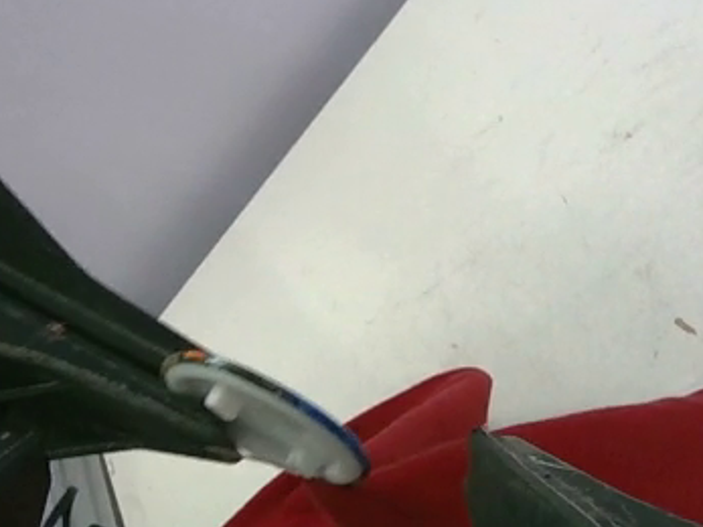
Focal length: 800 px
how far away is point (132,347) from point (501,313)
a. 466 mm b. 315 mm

b

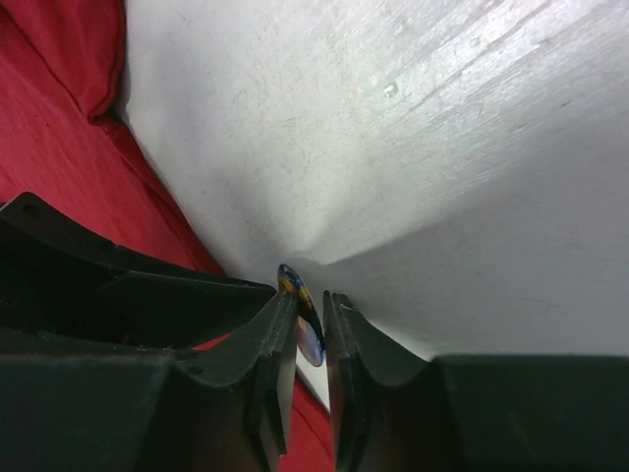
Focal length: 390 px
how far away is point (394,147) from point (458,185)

19 mm

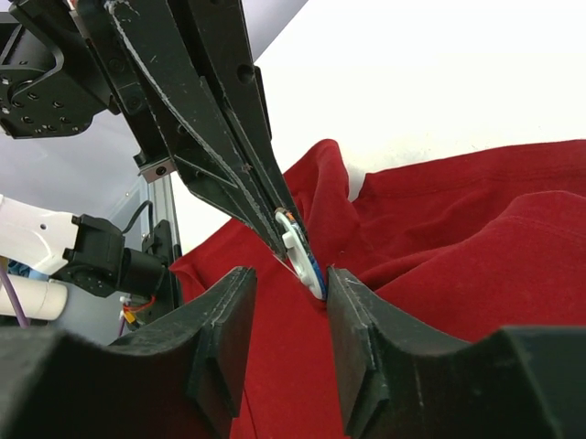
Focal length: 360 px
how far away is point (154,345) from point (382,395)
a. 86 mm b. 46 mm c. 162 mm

b

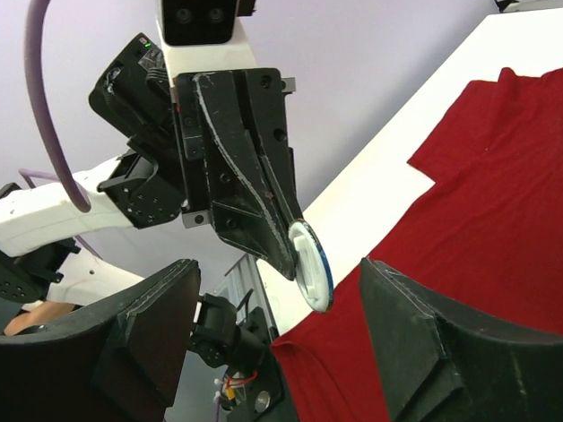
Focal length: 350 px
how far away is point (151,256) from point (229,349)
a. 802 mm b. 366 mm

b

